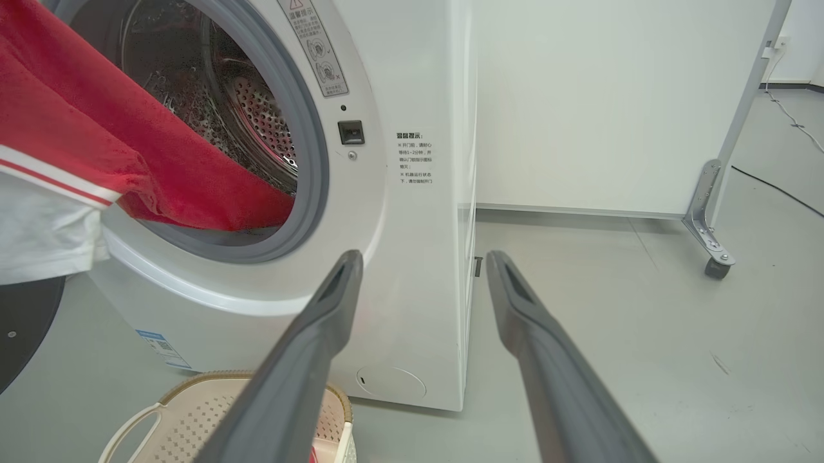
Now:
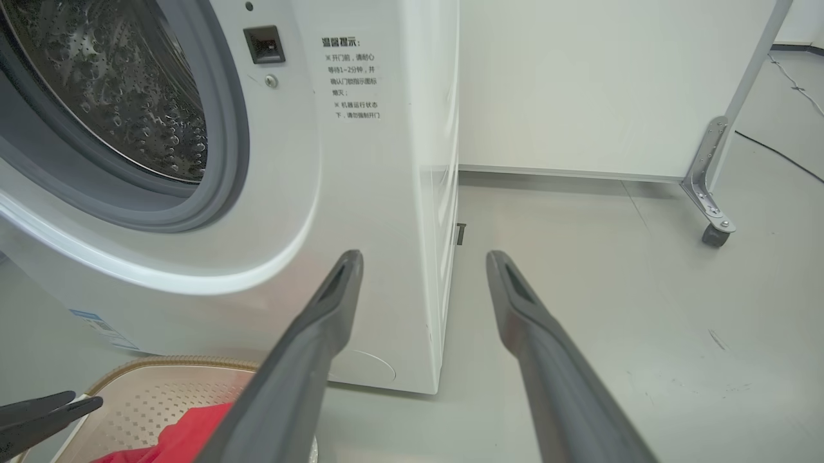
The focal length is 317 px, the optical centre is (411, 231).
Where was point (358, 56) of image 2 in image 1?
[420, 144]
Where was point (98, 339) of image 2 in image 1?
[150, 359]
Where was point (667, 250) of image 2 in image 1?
[672, 282]
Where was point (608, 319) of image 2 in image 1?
[618, 346]
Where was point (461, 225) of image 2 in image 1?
[478, 258]
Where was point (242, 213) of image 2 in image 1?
[312, 248]
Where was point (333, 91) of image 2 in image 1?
[400, 165]
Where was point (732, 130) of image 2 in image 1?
[729, 170]
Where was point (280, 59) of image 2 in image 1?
[361, 142]
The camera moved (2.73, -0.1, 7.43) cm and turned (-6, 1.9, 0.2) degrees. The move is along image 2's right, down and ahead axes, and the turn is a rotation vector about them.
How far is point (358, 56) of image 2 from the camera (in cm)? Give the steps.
Same point in image 1: (420, 144)
Lens distortion: small
With the camera's turn undone = (420, 144) rotated by (6, -1.9, -0.2) degrees = (409, 107)
Disparity in x = 409 - 358 = 51 px
Pixels from centre = 409 - 411 = -2 px
Depth = (focal length * move right - pixels from centre * move ahead) / disparity = (317 * 2.73 - (-2) * 7.43) / 51 = (865.41 - (-14.86)) / 51 = 880.27 / 51 = 17.3 cm
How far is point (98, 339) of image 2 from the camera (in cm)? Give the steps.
Same point in image 1: (150, 359)
Lens distortion: too large to triangulate
Depth by eye ≈ 57.3 cm
